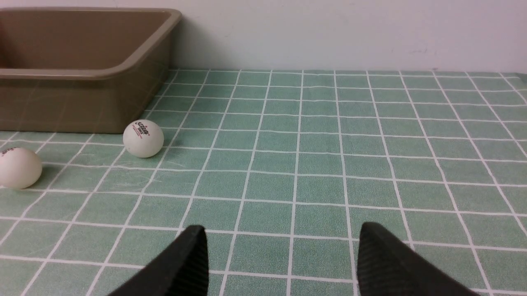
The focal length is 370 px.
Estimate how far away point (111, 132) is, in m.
0.435
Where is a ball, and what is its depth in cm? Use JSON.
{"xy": [143, 138], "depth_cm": 37.6}
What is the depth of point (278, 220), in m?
0.326
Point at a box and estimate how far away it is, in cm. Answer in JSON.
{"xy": [82, 74], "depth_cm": 36.1}
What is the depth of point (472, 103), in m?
0.485
